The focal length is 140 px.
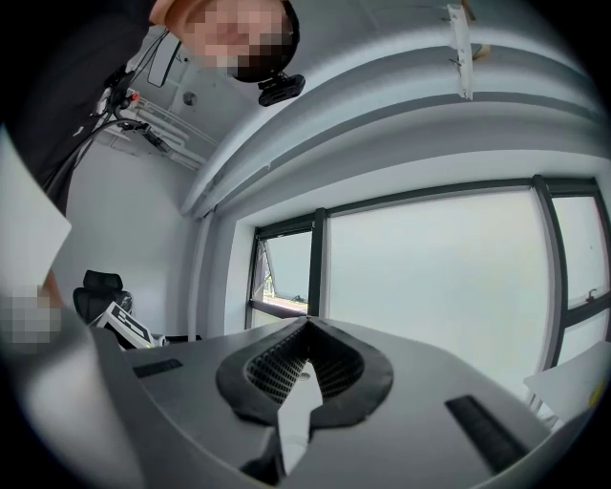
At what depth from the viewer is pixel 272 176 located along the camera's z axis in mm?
1069

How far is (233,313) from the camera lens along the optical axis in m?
1.30

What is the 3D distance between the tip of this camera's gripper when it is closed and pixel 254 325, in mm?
1649

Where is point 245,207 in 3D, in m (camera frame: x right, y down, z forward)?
(-0.622, -0.384, 1.360)

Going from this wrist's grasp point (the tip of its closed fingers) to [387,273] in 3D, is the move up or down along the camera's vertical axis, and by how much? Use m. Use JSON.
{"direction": "down", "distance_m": 0.116}

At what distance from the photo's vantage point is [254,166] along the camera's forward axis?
2.904 feet

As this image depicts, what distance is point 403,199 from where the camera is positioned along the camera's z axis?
774mm

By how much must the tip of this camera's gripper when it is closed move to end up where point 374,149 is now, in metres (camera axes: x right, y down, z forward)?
(0.360, -0.563, 0.533)

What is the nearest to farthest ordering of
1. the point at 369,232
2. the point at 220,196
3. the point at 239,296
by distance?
the point at 369,232
the point at 220,196
the point at 239,296

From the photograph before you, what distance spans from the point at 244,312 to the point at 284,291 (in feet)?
1.62

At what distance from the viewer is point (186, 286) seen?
1.67 meters

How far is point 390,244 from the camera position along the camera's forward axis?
0.83 m

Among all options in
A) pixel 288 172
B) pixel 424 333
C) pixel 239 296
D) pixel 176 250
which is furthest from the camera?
pixel 176 250

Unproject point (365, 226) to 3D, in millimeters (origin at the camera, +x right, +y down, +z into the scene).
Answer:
(397, -132, 954)

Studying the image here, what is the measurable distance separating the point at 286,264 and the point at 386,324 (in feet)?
3.45

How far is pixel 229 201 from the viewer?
1.48 meters

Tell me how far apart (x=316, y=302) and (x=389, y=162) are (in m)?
0.94

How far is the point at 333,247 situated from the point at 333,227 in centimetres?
15.9

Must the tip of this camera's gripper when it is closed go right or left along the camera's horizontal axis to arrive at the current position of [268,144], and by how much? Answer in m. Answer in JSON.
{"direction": "left", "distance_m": 0.219}

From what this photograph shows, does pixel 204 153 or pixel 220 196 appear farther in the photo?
pixel 204 153

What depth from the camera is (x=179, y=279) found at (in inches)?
63.64

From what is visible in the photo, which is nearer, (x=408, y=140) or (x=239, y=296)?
(x=408, y=140)

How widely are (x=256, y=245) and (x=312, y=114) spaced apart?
1331mm

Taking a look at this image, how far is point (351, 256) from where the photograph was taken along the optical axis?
97.5cm

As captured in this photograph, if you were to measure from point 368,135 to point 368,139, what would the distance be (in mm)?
27

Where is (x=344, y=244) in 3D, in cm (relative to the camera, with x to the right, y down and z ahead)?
(26.4, -1.3, 102.7)
